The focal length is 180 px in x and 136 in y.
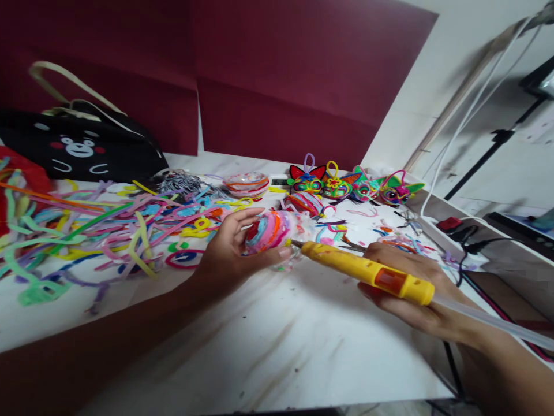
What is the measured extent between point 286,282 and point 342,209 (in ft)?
1.052

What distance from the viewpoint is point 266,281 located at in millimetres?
271

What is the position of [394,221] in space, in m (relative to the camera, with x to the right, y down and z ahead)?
(0.326, 0.050, 0.455)

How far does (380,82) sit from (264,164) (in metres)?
0.422

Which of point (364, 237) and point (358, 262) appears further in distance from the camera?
point (364, 237)

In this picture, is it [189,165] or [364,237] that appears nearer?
[364,237]

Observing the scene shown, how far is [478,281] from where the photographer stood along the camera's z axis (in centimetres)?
27.7

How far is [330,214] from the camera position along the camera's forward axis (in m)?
0.437

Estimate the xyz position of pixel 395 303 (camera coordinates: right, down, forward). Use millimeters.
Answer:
(91, 97, 124)

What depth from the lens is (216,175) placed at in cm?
61.4

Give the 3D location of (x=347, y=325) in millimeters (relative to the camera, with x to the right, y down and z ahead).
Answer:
(90, 198, 214)

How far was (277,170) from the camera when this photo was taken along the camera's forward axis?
580mm

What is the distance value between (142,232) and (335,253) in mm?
296

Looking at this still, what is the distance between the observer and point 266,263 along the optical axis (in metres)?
0.174

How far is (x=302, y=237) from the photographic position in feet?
0.643

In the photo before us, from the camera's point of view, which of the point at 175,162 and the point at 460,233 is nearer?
the point at 460,233

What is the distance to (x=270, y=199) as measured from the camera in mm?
511

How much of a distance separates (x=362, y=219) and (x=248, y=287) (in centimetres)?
34.3

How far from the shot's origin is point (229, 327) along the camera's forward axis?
21.5 cm

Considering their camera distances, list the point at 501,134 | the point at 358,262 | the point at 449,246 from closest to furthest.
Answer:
1. the point at 358,262
2. the point at 449,246
3. the point at 501,134

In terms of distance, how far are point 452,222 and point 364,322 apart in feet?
1.200

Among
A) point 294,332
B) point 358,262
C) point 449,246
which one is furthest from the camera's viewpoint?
point 449,246

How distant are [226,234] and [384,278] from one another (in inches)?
6.27
